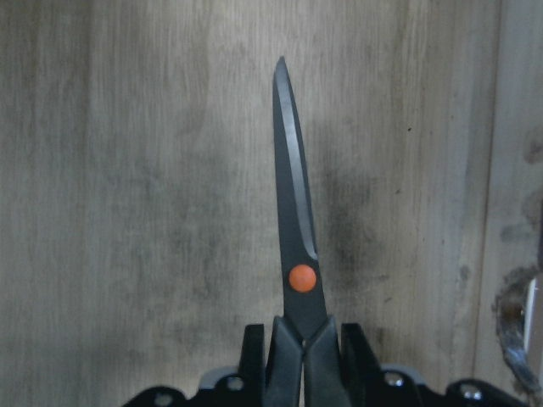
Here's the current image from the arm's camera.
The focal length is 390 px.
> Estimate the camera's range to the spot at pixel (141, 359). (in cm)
18.5
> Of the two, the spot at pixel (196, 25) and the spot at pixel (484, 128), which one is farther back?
spot at pixel (196, 25)
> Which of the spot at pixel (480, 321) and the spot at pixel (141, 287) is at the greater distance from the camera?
spot at pixel (141, 287)
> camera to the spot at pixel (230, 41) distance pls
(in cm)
17.5
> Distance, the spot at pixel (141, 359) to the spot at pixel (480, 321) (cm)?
14.9
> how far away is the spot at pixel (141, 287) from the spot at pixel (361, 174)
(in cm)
11.5
